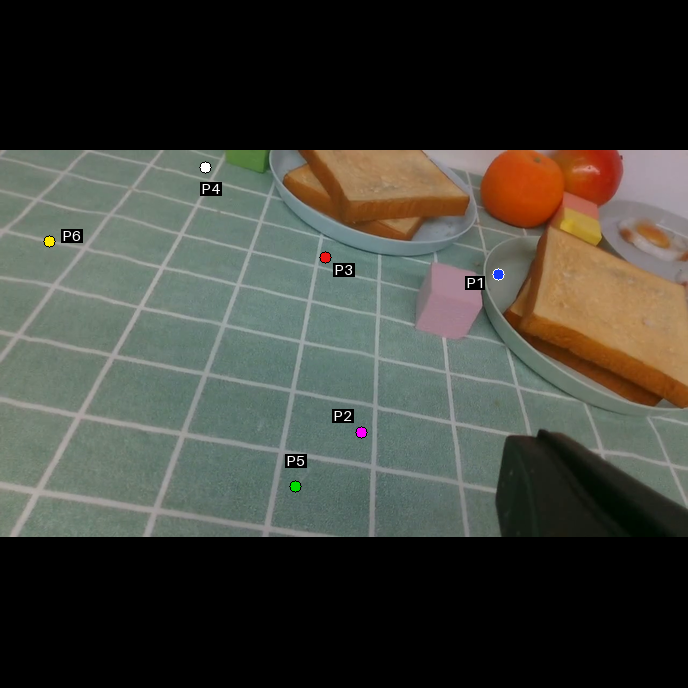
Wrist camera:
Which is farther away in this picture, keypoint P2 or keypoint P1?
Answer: keypoint P1
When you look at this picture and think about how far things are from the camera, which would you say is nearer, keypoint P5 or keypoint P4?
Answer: keypoint P5
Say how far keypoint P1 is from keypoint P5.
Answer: 25.5 cm
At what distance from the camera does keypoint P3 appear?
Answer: 36.4 cm
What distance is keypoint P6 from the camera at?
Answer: 29.9 cm
